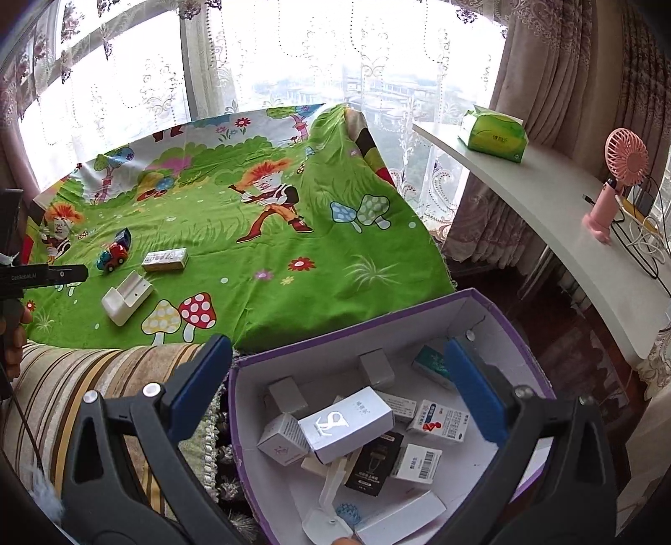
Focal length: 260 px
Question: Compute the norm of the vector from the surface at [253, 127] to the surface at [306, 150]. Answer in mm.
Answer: approximately 245 mm

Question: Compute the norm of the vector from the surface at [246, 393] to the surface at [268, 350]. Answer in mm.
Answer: approximately 56 mm

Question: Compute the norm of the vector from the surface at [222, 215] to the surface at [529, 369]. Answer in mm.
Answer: approximately 526 mm

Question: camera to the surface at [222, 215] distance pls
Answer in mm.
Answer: approximately 433 mm

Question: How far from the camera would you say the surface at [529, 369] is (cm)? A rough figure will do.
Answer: approximately 22 cm

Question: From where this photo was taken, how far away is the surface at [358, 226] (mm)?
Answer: approximately 379 mm

